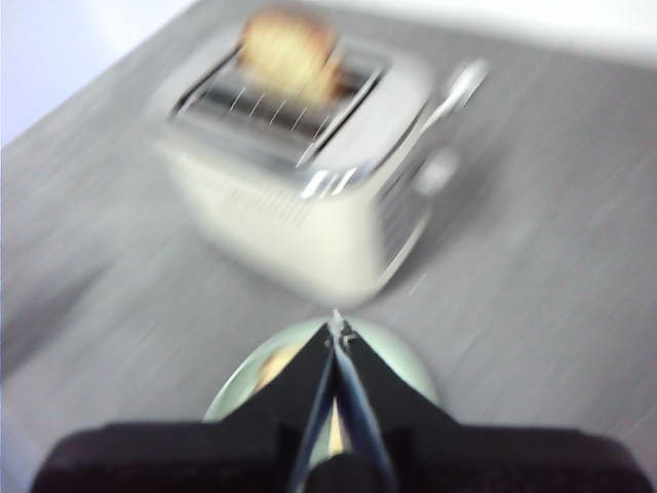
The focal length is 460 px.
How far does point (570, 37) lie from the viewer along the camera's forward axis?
681 millimetres

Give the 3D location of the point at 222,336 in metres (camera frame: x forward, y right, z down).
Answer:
(0.489, -0.121, 0.097)

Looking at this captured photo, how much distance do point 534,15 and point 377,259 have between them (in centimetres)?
50.5

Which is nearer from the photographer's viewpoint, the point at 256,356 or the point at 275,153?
the point at 275,153

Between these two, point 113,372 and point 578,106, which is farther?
point 578,106

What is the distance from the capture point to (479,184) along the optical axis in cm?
56.0

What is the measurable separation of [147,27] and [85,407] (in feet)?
2.434

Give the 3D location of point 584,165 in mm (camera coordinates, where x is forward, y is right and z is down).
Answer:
(550, 293, -94)

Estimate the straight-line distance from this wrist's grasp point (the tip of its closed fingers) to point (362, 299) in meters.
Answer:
0.335

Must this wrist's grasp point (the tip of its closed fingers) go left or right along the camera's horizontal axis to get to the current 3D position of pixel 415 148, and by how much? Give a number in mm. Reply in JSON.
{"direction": "right", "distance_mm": 68}

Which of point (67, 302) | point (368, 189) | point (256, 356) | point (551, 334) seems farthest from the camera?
point (67, 302)

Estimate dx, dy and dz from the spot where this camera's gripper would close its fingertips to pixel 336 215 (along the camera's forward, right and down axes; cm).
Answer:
(22.8, 0.0, -4.9)

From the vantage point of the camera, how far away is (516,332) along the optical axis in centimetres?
44.2

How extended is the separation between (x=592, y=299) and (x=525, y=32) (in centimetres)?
46.5

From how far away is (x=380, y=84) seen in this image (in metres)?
0.398

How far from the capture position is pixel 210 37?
87.3 cm

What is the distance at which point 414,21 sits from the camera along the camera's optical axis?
792 mm

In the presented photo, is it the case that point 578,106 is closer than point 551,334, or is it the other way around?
point 551,334

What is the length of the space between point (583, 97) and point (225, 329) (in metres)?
0.545

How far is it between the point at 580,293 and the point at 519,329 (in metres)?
0.072

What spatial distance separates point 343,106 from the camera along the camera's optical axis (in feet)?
1.299

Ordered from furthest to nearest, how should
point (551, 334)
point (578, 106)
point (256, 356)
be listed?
point (578, 106), point (256, 356), point (551, 334)

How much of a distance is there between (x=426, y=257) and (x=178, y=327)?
28.2cm

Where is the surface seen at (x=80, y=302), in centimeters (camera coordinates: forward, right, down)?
(54.7, -30.1, 6.8)

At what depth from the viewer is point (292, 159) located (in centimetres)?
36.5

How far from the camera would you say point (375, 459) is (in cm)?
8.0

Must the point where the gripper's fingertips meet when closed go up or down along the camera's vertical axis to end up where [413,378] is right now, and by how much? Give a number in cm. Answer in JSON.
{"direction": "down", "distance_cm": 9.8}
